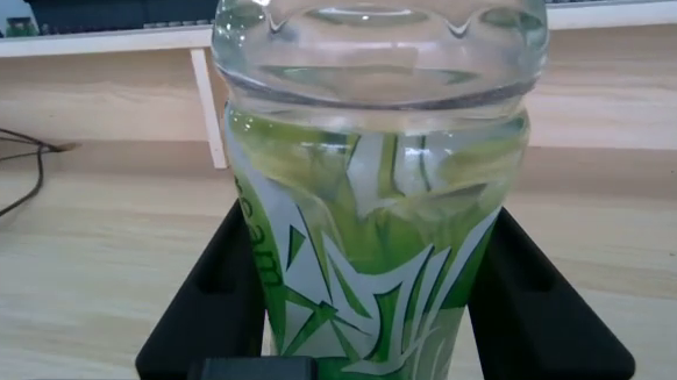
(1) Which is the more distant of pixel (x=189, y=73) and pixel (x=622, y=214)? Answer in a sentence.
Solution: That's pixel (x=189, y=73).
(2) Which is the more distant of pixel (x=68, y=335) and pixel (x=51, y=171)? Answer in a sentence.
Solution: That's pixel (x=51, y=171).
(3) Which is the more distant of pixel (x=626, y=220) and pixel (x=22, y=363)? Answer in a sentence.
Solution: That's pixel (x=626, y=220).
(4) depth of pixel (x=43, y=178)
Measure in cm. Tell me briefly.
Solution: Roughly 57.7 centimeters from the viewpoint.
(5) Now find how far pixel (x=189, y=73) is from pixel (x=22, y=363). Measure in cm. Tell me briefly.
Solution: Approximately 43.2 centimeters.
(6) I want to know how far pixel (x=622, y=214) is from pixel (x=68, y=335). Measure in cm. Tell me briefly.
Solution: About 50.9 centimeters apart.
